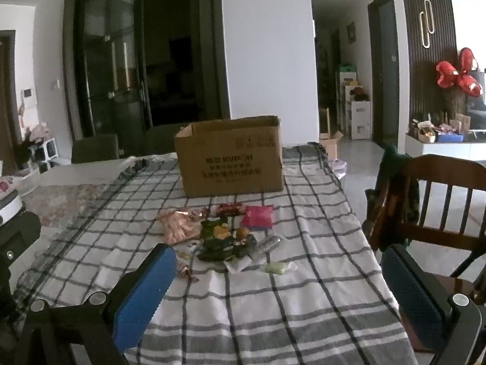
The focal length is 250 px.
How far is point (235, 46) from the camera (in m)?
1.51
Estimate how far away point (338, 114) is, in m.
4.17
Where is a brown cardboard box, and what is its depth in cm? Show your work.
Position in the image: (224, 156)
Edges: (178, 161), (281, 152)
Span in pixels = √((281 - 178)² + (161 - 152)²) = 103 px
Real span ≈ 23.2 cm
Depth = focal length × real span / span in pixels = 250 × 23.2 / 103 = 56.3 cm
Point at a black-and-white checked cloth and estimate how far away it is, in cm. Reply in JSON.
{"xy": [312, 341], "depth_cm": 22.0}
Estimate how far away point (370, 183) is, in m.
2.25
